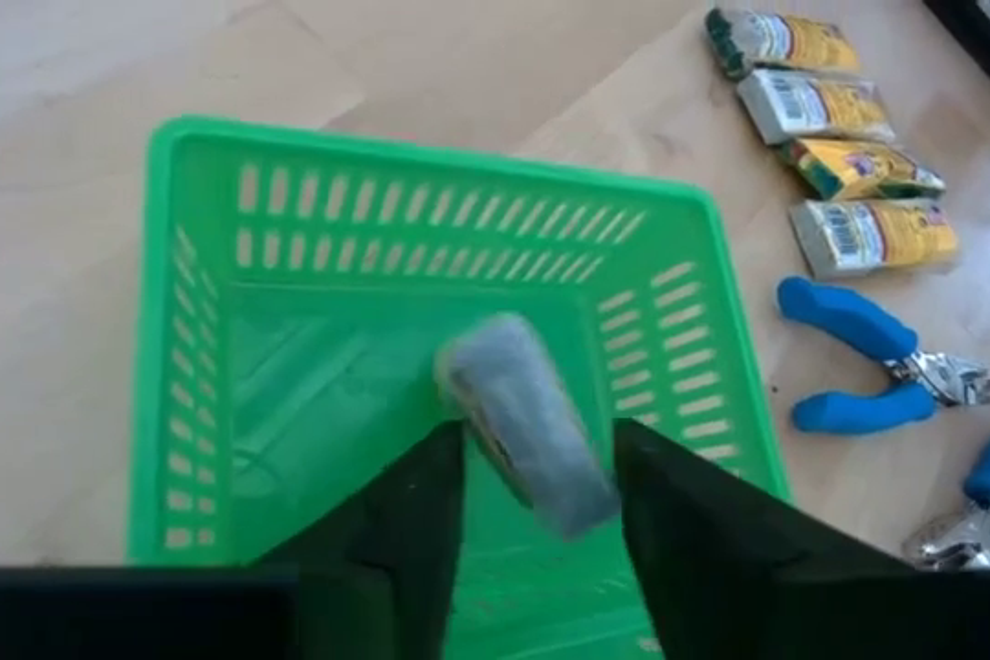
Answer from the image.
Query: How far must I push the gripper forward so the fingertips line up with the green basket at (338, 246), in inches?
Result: 2.8 in
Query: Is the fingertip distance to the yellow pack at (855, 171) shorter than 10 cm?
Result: Nope
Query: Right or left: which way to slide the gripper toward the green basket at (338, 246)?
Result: Left
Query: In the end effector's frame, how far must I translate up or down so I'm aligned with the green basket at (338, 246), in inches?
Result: Up 0.8 in
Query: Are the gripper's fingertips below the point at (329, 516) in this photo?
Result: Nope
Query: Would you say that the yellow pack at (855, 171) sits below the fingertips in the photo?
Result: Nope
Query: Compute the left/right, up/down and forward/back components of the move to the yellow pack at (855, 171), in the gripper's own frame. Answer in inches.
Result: Right 6.4 in, up 1.3 in and forward 7.4 in
